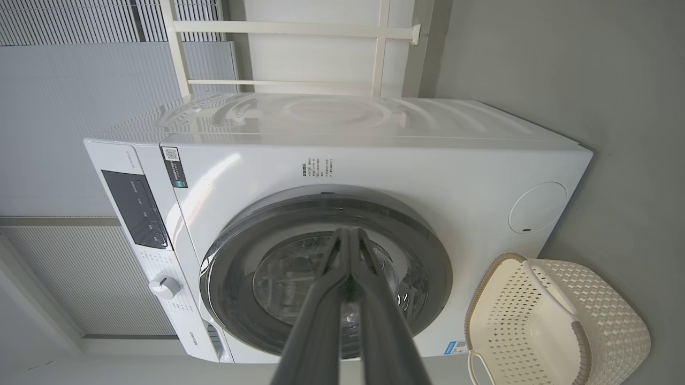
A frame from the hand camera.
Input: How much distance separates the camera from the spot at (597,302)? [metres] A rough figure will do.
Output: 0.34
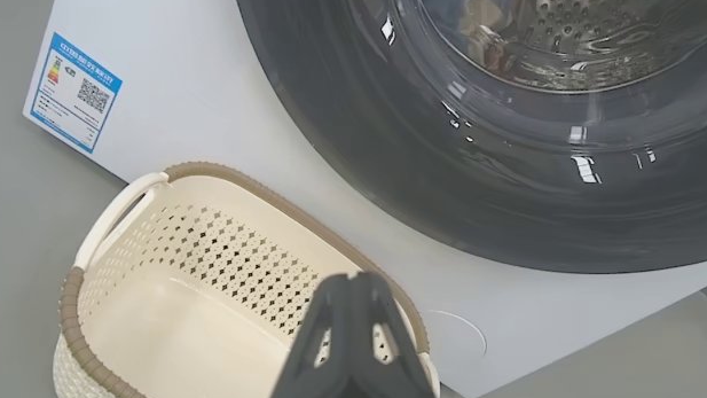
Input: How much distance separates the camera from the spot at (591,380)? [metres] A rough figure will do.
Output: 0.86
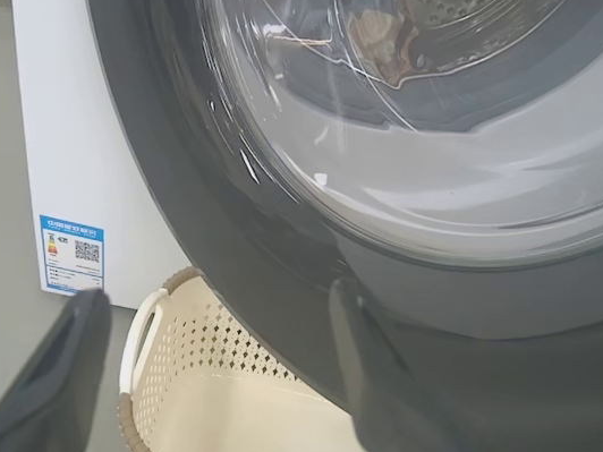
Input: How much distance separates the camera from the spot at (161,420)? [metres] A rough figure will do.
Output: 0.53
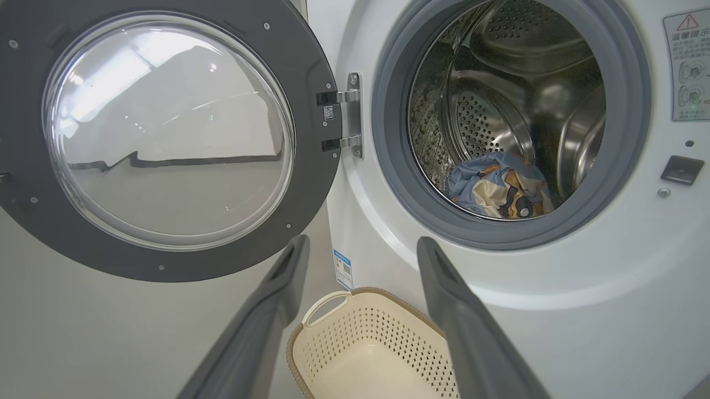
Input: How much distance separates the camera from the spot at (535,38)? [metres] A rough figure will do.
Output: 0.47
